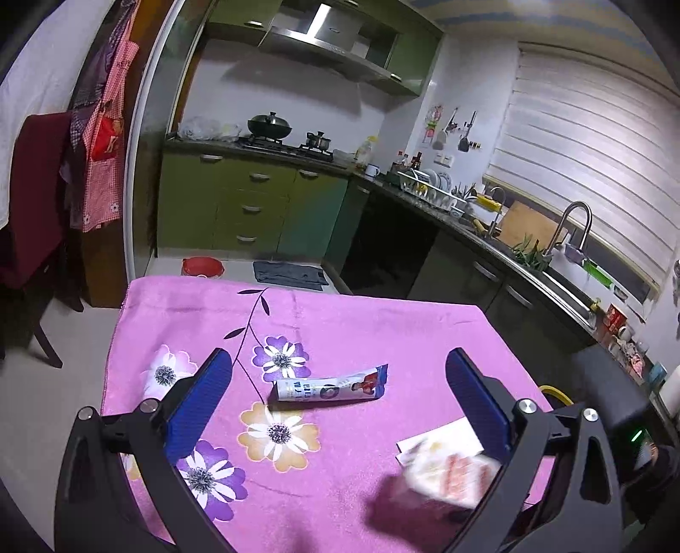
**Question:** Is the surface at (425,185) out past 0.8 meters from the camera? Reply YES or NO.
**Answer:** YES

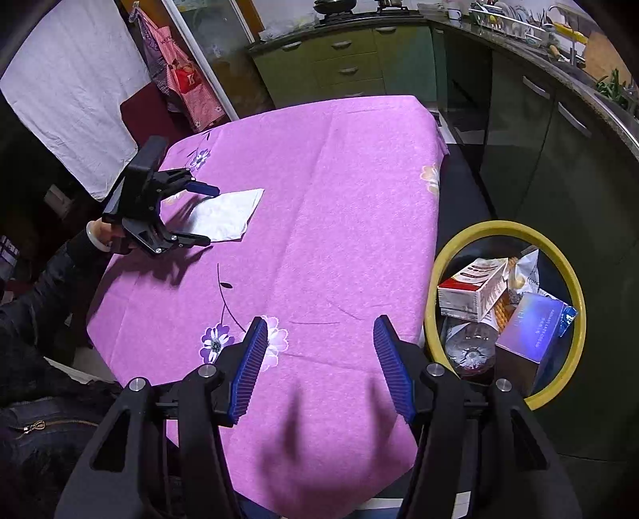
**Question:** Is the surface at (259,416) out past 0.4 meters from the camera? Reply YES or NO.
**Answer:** NO

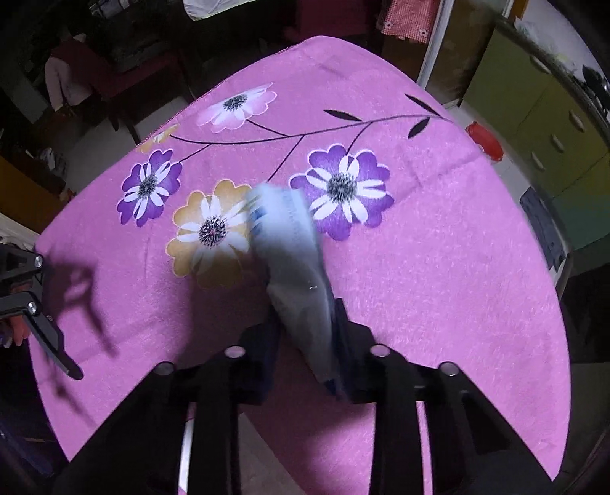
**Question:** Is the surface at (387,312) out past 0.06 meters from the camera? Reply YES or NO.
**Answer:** YES

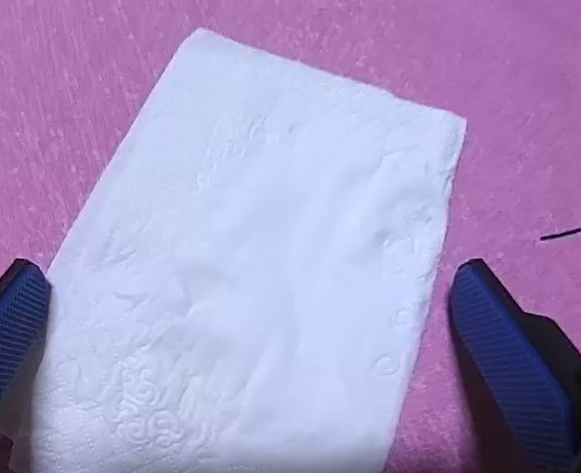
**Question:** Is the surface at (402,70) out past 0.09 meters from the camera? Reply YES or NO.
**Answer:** YES

